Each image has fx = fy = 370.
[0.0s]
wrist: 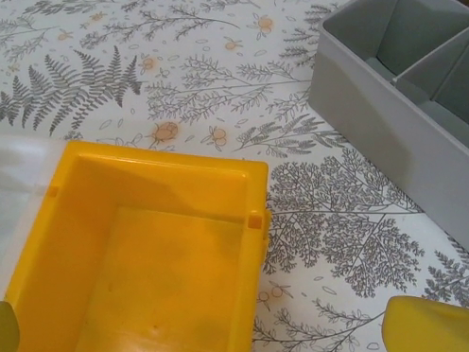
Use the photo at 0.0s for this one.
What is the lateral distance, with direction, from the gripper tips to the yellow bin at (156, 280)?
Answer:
left by 0.027 m
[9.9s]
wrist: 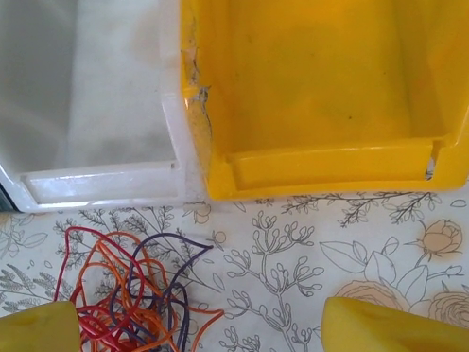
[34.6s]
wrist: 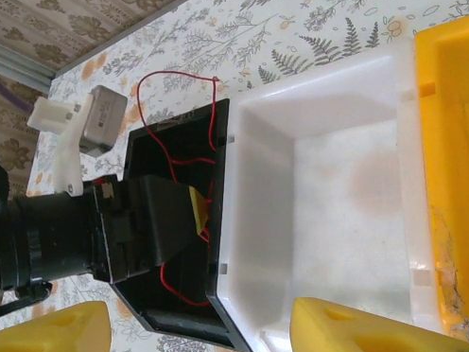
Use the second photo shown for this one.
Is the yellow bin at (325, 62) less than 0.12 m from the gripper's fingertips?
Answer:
no
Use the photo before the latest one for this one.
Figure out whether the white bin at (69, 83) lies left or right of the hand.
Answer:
left
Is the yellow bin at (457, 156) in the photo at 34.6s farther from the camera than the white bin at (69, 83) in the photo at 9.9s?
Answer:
no
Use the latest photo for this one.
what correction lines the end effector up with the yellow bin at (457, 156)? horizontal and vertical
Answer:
right by 0.134 m, then up by 0.001 m
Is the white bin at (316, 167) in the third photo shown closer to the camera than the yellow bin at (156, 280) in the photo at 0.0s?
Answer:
no
